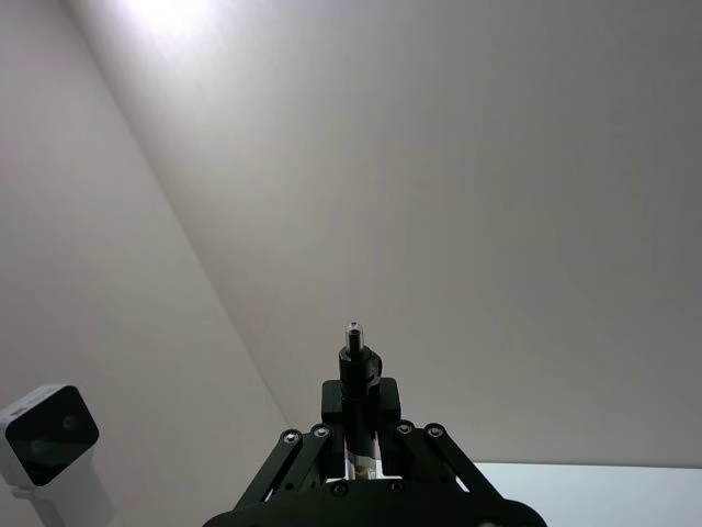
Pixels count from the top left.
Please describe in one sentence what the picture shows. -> The picture shows a black gripper grasping a slim black object with a shiny metallic tip against plain pale surfaces, with a white device with a glossy black face at the lower left.
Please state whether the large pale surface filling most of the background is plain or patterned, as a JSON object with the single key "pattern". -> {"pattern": "plain"}
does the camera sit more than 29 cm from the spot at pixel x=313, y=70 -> yep
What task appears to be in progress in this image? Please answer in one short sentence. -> The gripper appears to be holding a slender black object with a metallic tip.
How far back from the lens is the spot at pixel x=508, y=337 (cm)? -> 48.8
